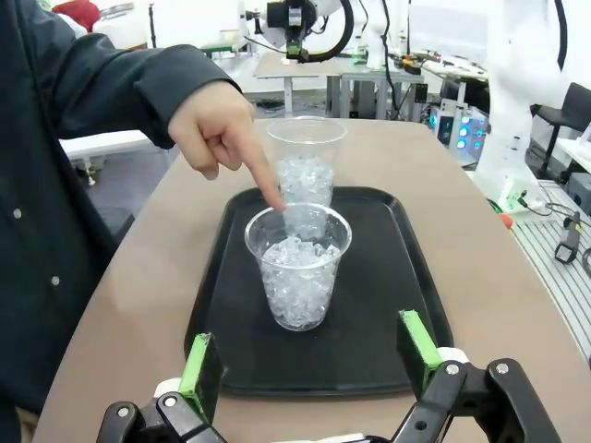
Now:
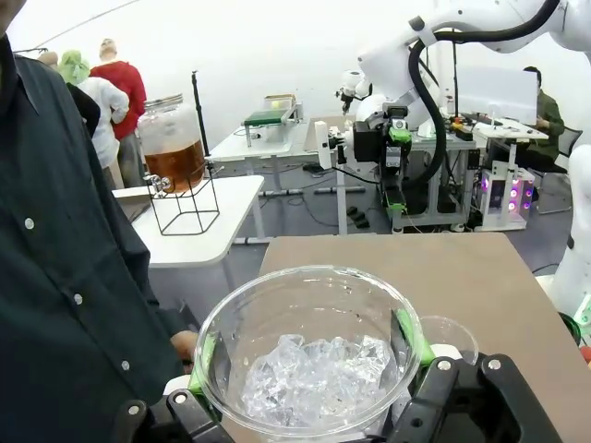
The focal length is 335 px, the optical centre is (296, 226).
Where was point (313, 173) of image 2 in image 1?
[266, 108]
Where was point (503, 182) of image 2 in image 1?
[452, 118]
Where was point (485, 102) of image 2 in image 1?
[435, 41]
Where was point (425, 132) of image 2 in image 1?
[373, 63]
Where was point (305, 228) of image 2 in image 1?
hidden
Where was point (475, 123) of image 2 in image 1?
[425, 60]
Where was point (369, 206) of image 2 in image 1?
hidden
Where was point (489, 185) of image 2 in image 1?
[437, 121]
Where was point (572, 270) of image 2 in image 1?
[491, 154]
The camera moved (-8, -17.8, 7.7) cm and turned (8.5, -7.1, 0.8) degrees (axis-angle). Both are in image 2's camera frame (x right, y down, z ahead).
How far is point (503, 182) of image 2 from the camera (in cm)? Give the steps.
Match in image 1: (452, 118)
Lens distortion: too large to triangulate
Estimated depth ≈ 216.1 cm
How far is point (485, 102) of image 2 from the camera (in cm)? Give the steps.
Match in image 1: (435, 41)
Lens distortion: too large to triangulate
Estimated depth ≈ 193.7 cm
